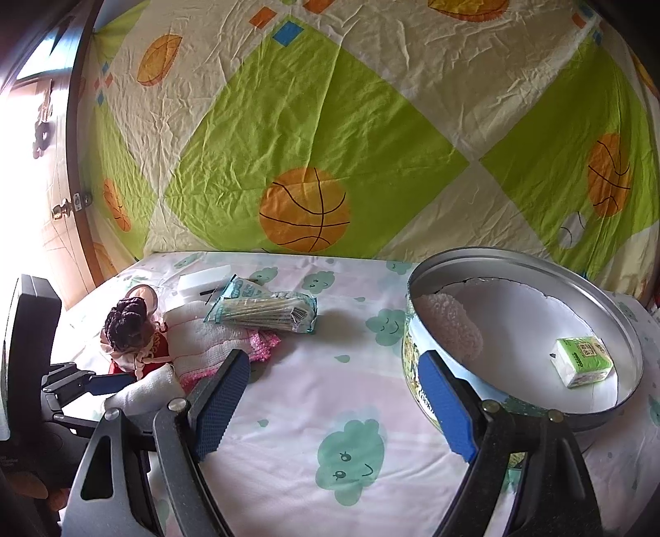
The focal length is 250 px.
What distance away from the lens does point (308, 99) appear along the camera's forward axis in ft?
0.908

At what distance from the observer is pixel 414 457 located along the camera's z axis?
13.6 cm

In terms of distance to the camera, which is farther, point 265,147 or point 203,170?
point 203,170

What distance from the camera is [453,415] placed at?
0.075 m

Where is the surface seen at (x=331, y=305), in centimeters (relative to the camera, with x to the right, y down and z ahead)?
(-0.2, 2.6, 30.9)

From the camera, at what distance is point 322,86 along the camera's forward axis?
0.865 feet

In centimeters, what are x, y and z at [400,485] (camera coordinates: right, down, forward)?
(4.3, 12.7, 11.9)

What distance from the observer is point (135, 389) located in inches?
5.83

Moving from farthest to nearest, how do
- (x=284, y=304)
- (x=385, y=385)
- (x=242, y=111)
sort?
(x=242, y=111)
(x=284, y=304)
(x=385, y=385)

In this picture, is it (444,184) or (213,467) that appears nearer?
(213,467)

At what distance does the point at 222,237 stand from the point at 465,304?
418 mm

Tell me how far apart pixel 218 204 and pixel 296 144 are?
0.178 meters

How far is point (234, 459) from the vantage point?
136 mm

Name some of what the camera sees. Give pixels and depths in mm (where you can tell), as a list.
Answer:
- round cookie tin (524, 343): 211 mm
- green tissue pack (583, 359)
- wooden door (49, 206)
- basketball-print sheet (305, 210): 370 mm

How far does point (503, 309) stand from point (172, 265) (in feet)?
1.909

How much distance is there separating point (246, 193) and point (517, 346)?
0.426 m

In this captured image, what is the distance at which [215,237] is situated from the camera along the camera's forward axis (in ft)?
1.456

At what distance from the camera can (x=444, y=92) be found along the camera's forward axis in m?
0.234
